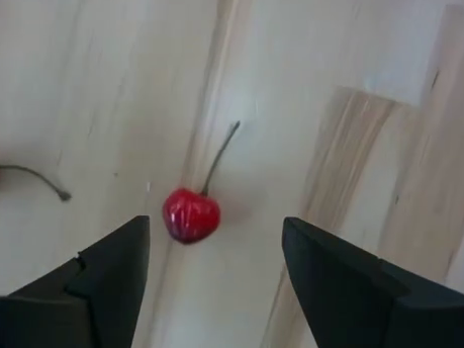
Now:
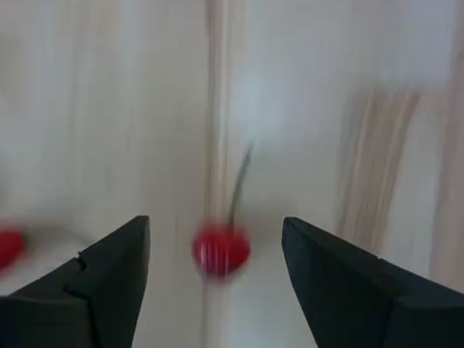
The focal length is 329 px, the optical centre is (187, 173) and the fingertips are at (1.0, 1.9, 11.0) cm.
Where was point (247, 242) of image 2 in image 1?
[219, 209]
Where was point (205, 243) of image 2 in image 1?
[178, 204]
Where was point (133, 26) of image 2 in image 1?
out of view
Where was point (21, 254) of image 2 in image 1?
out of view
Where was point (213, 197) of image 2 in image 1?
[193, 161]
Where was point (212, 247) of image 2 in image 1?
[185, 209]
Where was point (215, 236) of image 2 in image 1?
[189, 197]
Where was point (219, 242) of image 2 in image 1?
[193, 204]
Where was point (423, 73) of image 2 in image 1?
[397, 90]
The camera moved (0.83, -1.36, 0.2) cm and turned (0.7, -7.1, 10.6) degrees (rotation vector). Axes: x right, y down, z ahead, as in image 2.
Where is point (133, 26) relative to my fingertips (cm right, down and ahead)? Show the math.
Match in image 1: out of view, so can't triangulate
Estimated depth ≈ 13.9 cm
Right of the camera = (x − centre x) × depth / focal length = (133 − 187) × 13.9 / 329 = -2.3 cm
Down from the camera = (y − centre y) × depth / focal length = (26 − 173) × 13.9 / 329 = -6.2 cm
From the fingertips = (right, down, depth) − fingertips = (-2.3, -6.2, 13.9) − (1.0, 1.9, 11.0) = (-3.3, -8.1, 2.9) cm
Between the fingers? no
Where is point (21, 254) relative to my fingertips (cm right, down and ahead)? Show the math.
Match in image 1: out of view, so can't triangulate
Estimated depth ≈ 14.1 cm
Right of the camera = (x − centre x) × depth / focal length = (21 − 187) × 14.1 / 329 = -7.1 cm
Down from the camera = (y − centre y) × depth / focal length = (254 − 173) × 14.1 / 329 = 3.5 cm
From the fingertips = (right, down, depth) − fingertips = (-7.1, 3.5, 14.1) − (1.0, 1.9, 11.0) = (-8.1, 1.6, 3.1) cm
Between the fingers? no
